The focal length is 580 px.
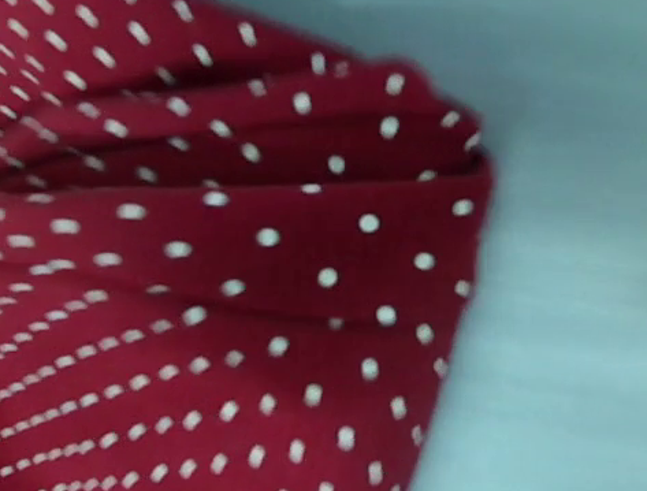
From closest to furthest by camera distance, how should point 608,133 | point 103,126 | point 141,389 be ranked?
point 608,133
point 103,126
point 141,389

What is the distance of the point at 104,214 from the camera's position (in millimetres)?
127

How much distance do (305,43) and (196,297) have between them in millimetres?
63

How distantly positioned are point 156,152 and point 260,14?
0.043m

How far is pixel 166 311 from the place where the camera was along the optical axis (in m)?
0.139

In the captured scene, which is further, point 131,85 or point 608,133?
point 131,85

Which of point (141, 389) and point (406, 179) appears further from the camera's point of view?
point (141, 389)

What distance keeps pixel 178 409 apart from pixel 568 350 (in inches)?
4.07

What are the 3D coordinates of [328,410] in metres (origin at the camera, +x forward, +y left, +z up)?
(0.134, -0.001, -0.039)

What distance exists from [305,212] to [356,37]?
1.72 inches

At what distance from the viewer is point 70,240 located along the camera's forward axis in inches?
5.15

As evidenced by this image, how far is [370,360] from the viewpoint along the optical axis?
0.131 meters

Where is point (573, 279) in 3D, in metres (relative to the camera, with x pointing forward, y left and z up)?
(0.121, -0.056, -0.007)

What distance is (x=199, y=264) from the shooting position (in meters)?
0.128

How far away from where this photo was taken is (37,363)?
0.170 meters

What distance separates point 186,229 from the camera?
0.124 metres

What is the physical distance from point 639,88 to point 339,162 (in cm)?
6.9

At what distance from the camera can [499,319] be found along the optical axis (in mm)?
129

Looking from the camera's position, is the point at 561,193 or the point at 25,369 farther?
the point at 25,369

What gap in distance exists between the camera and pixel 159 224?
4.92 inches

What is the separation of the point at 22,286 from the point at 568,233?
0.494ft

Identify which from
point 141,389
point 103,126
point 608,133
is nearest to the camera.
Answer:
point 608,133

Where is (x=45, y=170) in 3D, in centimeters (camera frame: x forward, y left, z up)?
(14.4, 7.7, 2.1)
